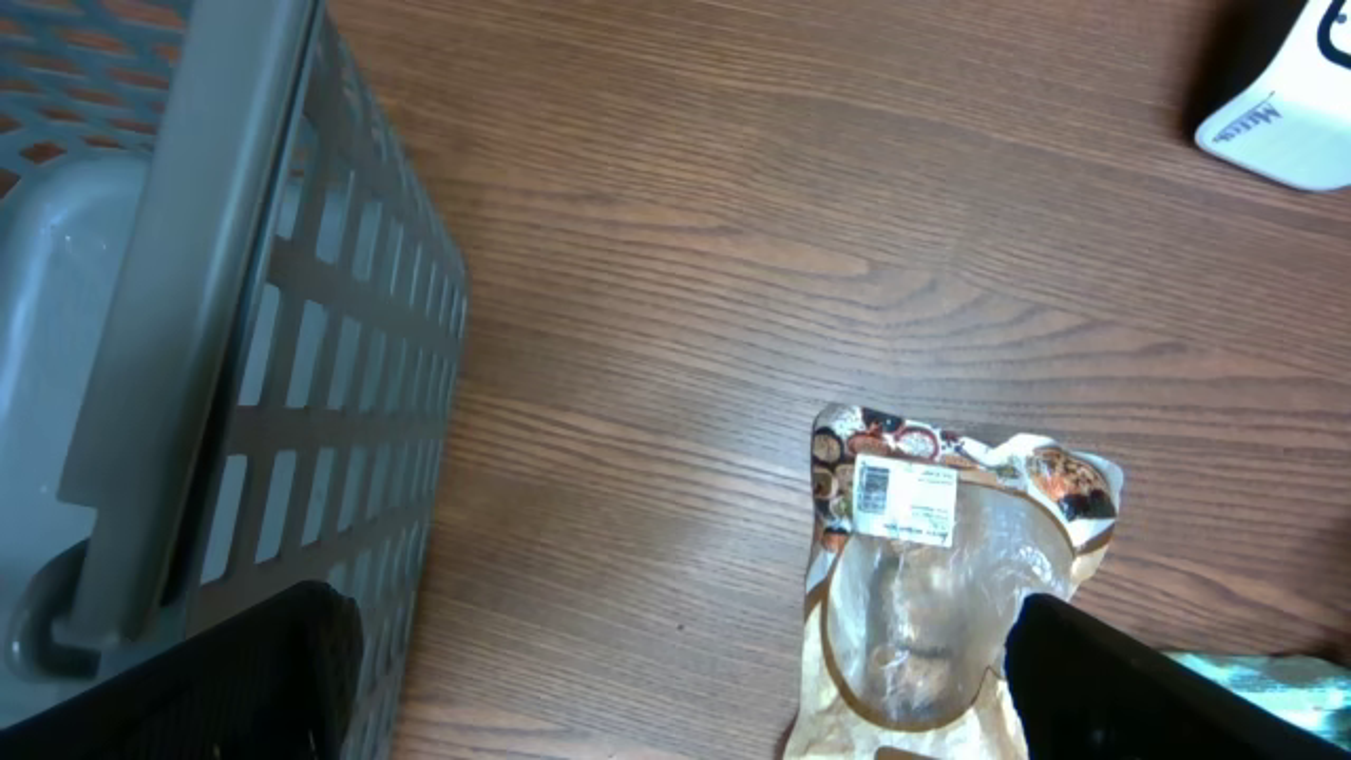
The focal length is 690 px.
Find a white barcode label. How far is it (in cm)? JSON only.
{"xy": [902, 488], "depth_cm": 33.9}
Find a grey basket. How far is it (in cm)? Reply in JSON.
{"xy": [233, 267], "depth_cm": 10.5}
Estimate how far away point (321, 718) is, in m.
0.090
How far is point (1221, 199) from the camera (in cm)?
39.0
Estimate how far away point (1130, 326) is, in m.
0.383
